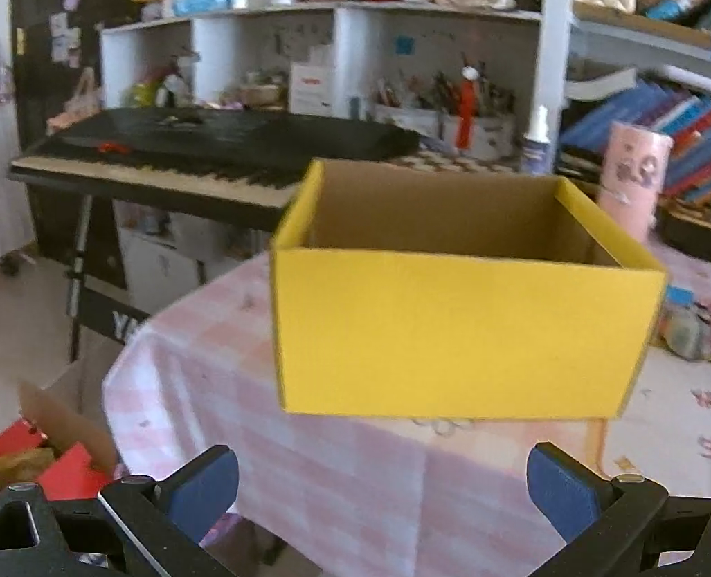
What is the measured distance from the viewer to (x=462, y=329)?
0.941 feet

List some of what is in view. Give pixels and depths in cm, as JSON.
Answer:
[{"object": "yellow cardboard box", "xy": [462, 326], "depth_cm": 28.6}, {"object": "keyboard piano", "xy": [202, 153], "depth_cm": 86.7}, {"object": "red floor box", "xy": [22, 465], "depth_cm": 84.2}]

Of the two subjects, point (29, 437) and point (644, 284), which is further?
point (29, 437)

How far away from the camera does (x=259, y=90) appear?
111.3 centimetres

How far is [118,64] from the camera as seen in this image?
124.8 cm

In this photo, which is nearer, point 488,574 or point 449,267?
point 449,267

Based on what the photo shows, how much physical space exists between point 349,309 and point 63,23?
203.9cm

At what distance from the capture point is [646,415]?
1.056ft

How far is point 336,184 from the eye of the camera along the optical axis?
1.505ft

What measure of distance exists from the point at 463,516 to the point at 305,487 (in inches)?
5.20

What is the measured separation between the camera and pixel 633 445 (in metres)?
0.296

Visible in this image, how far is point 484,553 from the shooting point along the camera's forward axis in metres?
0.311

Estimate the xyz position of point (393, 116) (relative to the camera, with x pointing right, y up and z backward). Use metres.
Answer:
(0.071, 0.337, -0.971)

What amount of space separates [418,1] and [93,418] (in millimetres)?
1243

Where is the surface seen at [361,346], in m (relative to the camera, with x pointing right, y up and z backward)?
(0.003, -0.034, -0.296)

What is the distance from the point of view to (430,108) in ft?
3.152

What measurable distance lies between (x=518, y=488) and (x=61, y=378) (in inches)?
50.77

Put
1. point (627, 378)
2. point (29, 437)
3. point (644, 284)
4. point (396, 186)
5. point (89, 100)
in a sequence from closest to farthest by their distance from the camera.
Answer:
point (644, 284) → point (627, 378) → point (396, 186) → point (29, 437) → point (89, 100)
